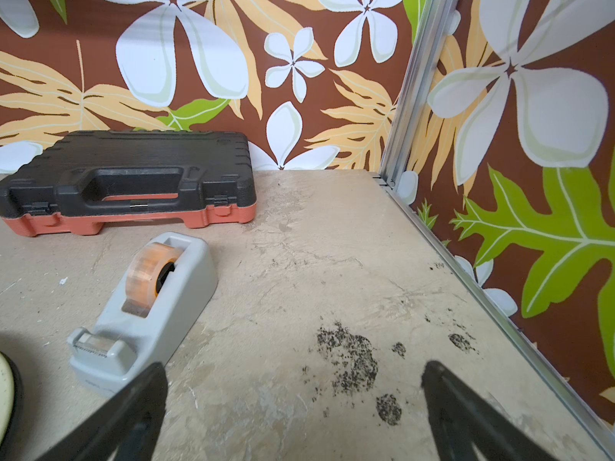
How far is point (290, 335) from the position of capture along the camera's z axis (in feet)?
0.742

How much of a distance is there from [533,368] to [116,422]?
30.7cm

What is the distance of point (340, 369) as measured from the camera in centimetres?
20.9

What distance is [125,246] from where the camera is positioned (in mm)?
279

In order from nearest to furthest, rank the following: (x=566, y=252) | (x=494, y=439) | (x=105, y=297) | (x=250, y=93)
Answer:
(x=494, y=439), (x=105, y=297), (x=566, y=252), (x=250, y=93)

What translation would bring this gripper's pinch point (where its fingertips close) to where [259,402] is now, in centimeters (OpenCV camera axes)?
(-3.0, 6.4, 8.8)

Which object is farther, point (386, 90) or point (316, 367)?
point (386, 90)

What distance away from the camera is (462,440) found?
8.1 cm

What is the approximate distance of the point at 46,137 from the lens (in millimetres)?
393

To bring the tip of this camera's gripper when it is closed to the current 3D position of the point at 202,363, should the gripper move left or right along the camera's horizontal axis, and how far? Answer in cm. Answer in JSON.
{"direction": "left", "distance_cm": 7.7}

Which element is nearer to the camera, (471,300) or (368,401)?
(368,401)

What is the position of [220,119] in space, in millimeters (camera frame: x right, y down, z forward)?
(-152, -179, 439)

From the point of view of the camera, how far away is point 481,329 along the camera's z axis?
10.25 inches

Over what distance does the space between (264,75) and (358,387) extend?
0.427 metres

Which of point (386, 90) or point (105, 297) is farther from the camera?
point (386, 90)

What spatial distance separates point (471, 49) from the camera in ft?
1.211

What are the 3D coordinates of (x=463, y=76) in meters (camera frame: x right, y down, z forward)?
(0.222, -0.206, 0.384)

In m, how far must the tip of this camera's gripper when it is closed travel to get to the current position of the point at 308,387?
0.117

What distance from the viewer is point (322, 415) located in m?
0.183

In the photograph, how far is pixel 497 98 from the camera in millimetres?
336

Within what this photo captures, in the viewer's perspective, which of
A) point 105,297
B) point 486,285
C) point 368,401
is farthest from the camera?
point 486,285

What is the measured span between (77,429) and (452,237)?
455 millimetres

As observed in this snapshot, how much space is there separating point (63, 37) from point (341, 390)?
1.765 ft

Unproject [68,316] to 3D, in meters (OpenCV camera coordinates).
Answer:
(-0.204, 0.068, 0.209)

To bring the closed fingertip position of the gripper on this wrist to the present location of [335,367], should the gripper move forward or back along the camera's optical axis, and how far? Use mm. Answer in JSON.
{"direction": "forward", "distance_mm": 115}

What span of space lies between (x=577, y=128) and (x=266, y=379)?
0.352m

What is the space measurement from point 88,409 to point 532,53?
50.1 cm
